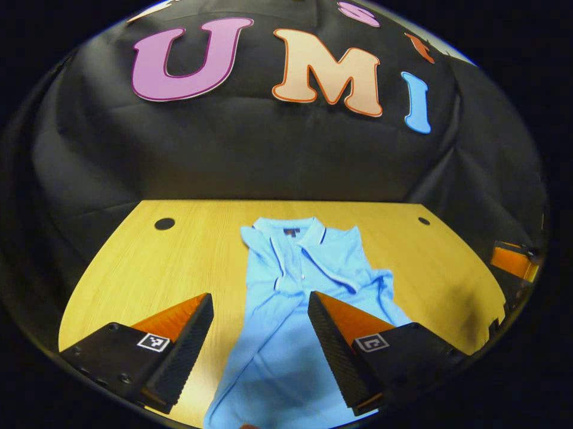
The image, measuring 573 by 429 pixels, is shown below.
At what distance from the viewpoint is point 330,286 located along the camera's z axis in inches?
11.54

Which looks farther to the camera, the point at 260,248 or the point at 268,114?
the point at 268,114

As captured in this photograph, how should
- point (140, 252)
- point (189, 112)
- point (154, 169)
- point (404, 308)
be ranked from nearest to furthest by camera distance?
point (404, 308) < point (140, 252) < point (189, 112) < point (154, 169)

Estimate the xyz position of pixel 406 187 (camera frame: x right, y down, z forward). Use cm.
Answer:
(47.4, -11.7, 63.8)

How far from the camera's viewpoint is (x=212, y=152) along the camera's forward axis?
43.2 centimetres

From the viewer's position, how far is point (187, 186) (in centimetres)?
47.9

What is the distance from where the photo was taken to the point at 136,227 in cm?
35.9

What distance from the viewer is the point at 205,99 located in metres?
0.334

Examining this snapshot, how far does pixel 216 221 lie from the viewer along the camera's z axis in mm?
435

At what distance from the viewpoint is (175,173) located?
44.3 centimetres

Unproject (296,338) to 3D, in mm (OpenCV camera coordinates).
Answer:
(19, 185, 203)

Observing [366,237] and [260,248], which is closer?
[260,248]

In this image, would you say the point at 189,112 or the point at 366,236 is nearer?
the point at 189,112

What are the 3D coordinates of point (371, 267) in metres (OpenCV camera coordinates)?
(0.176, 0.120, 0.349)

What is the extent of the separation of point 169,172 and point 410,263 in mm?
663

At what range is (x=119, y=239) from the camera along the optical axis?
0.309 metres

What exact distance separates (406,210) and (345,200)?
0.263 m

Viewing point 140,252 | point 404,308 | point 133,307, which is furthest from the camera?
point 140,252

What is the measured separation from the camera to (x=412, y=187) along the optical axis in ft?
2.127

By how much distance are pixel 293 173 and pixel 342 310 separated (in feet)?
1.497

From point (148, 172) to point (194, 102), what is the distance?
254 mm

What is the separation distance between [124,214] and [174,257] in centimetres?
34.1

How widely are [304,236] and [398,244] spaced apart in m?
0.256
